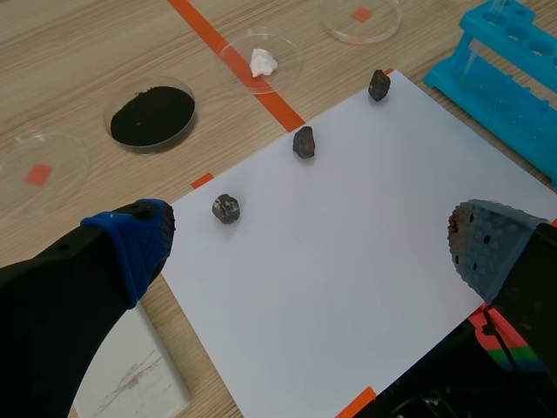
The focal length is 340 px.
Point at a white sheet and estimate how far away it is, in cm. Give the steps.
Location: (365, 199)
Endpoints: (312, 159), (427, 351)
Size in pixels = √((427 - 312)² + (351 - 159)²) = 224 px
Physical size ≈ 17.5 cm
Distance from the camera = focal length · physical size / size in pixels = 340 · 17.5 / 224 = 26.6 cm
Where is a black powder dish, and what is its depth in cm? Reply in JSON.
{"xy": [152, 116], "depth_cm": 33.2}
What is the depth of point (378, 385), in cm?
22.4
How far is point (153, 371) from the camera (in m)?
0.220
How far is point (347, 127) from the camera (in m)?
0.321
